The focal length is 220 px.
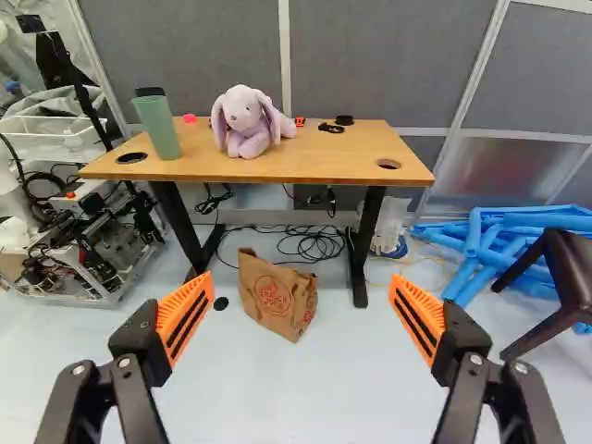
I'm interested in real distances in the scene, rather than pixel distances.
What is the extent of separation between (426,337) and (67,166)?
154.5 cm

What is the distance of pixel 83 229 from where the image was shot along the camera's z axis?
878 mm

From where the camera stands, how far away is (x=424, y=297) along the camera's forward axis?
145 mm

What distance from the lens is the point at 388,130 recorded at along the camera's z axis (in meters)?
0.956

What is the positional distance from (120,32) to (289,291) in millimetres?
1306

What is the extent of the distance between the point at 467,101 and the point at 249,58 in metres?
1.038

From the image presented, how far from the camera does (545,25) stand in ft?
2.758

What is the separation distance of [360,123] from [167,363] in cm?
114.1

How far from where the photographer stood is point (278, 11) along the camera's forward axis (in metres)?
0.854

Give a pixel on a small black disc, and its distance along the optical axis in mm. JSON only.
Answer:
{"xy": [221, 303], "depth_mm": 1094}

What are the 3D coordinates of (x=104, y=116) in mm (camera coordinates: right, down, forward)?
(-1046, -604, 1130)

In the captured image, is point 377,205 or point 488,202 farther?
point 488,202

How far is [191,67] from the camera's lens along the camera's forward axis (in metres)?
1.000

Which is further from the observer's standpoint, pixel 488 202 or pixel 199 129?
pixel 488 202

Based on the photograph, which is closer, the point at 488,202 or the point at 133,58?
the point at 133,58

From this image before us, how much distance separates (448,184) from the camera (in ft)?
4.426

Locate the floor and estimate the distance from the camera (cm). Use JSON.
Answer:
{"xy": [268, 388], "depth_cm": 83.2}

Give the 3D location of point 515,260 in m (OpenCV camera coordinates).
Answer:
(1.062, 0.146, 1.095)

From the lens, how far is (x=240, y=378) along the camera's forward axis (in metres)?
0.853

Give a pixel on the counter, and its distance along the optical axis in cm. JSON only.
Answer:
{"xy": [325, 167], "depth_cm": 66.9}
